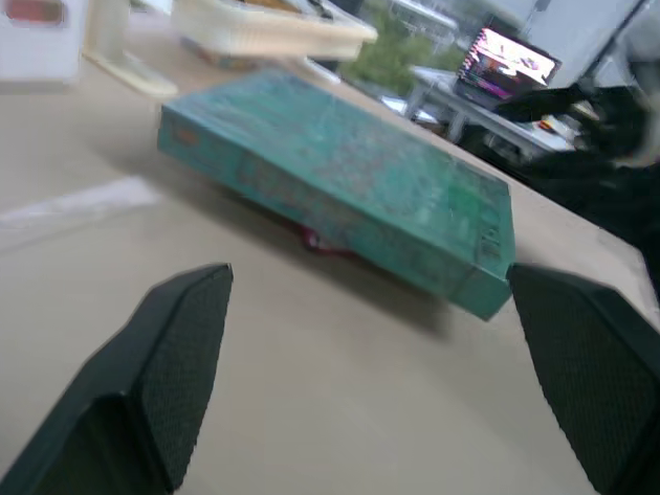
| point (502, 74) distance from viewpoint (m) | 1.26 |
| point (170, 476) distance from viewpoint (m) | 0.07 |
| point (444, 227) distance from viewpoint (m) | 0.26 |
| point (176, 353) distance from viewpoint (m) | 0.07 |
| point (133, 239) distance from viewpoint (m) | 0.22 |
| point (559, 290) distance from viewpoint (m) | 0.08 |
